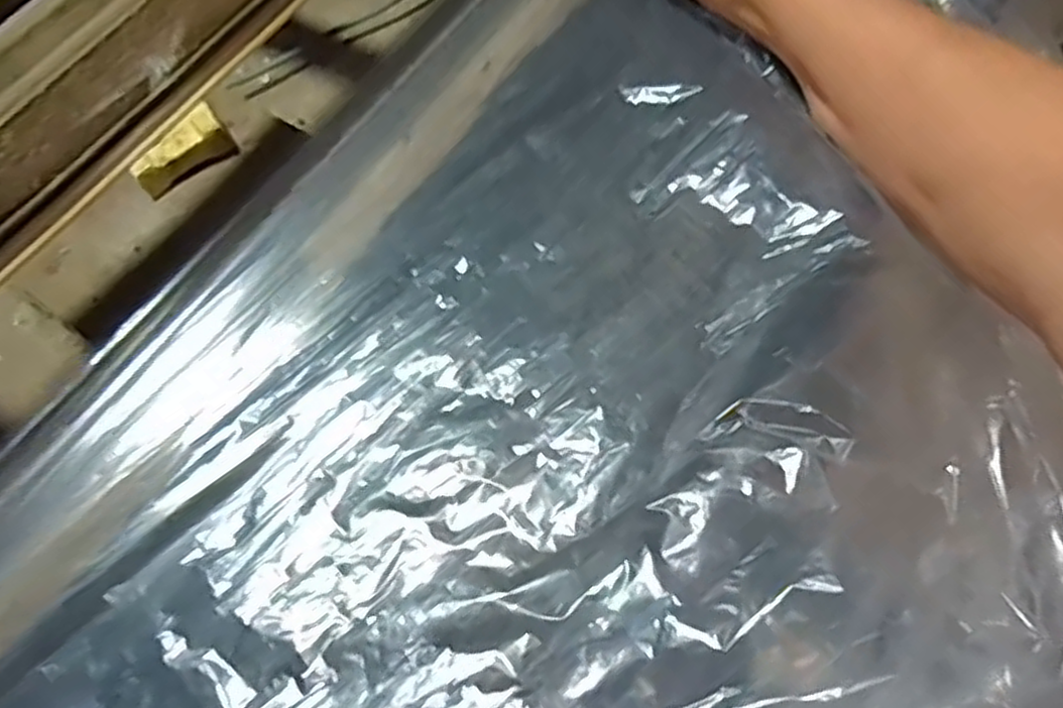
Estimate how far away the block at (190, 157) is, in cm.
36.3
